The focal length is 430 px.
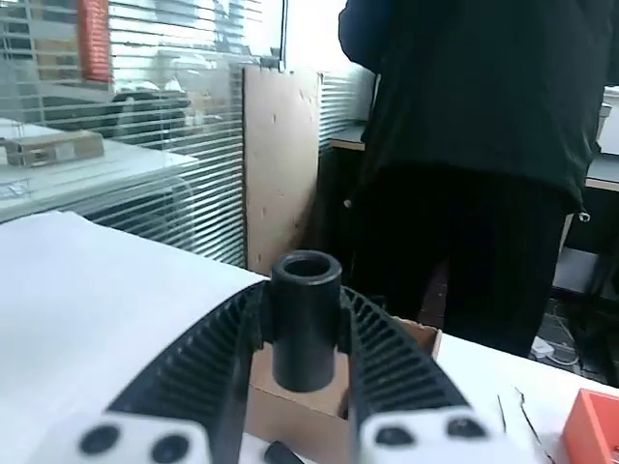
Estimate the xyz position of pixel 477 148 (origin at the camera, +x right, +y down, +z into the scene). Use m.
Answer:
(0.264, -0.139, 0.724)

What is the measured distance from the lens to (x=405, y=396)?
0.289ft

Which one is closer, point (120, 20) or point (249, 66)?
point (120, 20)

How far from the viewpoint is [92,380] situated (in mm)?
392

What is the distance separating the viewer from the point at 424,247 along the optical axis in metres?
0.890

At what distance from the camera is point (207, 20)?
101.3cm

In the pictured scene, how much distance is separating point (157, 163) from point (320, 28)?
0.774 metres

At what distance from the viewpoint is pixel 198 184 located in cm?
109.0

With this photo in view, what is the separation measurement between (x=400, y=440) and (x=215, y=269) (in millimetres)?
548

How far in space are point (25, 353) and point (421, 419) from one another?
456mm

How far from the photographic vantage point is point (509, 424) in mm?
382

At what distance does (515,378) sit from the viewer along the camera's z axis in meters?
0.438

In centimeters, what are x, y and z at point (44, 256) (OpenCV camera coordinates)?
(-37.0, 3.3, 59.2)

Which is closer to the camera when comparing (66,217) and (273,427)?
(273,427)

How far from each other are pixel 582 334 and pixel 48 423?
1762 millimetres

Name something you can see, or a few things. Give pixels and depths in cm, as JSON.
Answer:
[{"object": "black sleeve", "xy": [306, 319], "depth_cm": 13.1}]

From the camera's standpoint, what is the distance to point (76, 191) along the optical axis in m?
0.824

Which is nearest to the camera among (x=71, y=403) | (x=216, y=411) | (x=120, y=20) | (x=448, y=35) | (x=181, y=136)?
(x=216, y=411)
